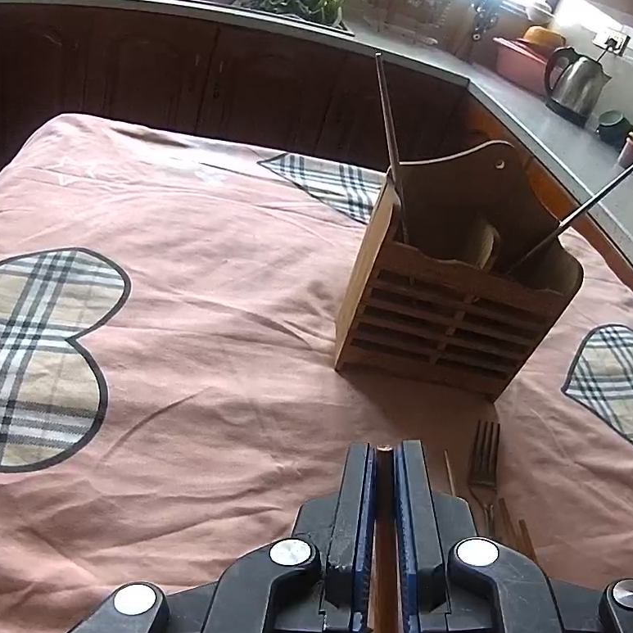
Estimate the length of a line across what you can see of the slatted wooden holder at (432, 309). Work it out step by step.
Actual span ≈ 18.5 cm
Opposite edges: (444, 384), (487, 142)
Apparent span = √((487 − 444)² + (384 − 142)²) = 246 px
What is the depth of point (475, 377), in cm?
39.2
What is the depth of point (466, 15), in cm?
151.2
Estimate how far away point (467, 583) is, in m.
0.068
